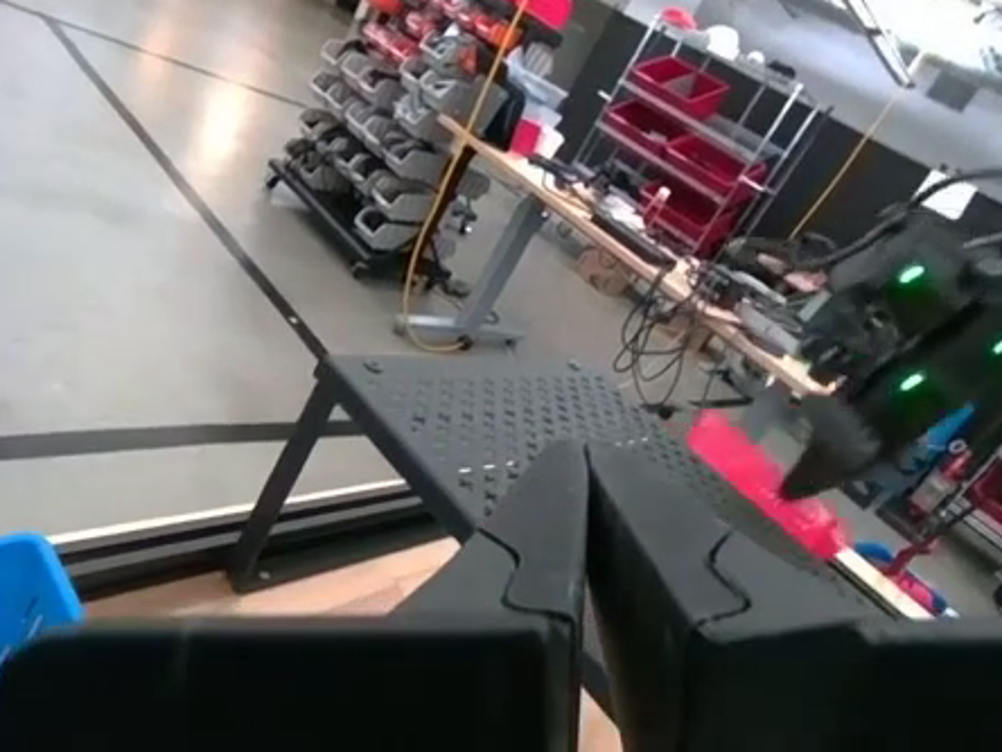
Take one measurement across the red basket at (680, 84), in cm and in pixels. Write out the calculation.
Real span ≈ 59.3 cm
Edge pixels: (643, 63), (718, 106)
Span in the image = √((718 − 643)² + (106 − 63)²) = 86 px
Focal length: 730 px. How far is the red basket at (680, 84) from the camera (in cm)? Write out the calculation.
Distance from the camera = focal length × real span / span in the image = 730 × 59.3 / 86 = 503.4 cm
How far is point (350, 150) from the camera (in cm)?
314.5
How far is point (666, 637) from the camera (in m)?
0.07
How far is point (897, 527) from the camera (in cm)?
347.6
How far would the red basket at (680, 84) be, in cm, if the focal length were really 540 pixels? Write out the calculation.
Distance from the camera = focal length × real span / span in the image = 540 × 59.3 / 86 = 372.3 cm
